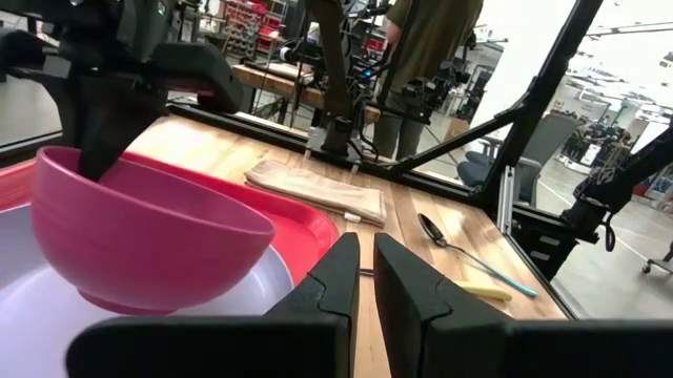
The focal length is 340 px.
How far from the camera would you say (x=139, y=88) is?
0.777 feet

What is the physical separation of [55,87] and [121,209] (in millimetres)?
142

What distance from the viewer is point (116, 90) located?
233mm

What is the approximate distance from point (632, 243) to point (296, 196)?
442.8 cm

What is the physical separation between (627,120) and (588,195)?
4.090m

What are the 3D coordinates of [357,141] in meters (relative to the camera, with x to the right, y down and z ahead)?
(0.042, -0.116, 0.777)

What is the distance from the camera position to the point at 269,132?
790 millimetres

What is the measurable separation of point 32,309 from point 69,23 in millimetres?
204

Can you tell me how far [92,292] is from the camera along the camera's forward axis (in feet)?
0.608

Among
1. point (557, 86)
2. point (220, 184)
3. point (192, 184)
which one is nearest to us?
point (192, 184)

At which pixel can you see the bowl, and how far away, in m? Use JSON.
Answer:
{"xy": [136, 236], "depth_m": 0.166}

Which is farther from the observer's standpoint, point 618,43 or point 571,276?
point 618,43

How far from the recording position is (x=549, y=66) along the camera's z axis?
662mm

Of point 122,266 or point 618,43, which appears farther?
point 618,43

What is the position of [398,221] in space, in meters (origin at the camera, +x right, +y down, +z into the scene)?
(0.103, 0.050, 0.596)

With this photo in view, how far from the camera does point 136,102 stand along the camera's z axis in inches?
9.69

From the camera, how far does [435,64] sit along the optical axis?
1671 millimetres

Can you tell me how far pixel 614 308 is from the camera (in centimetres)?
243.4
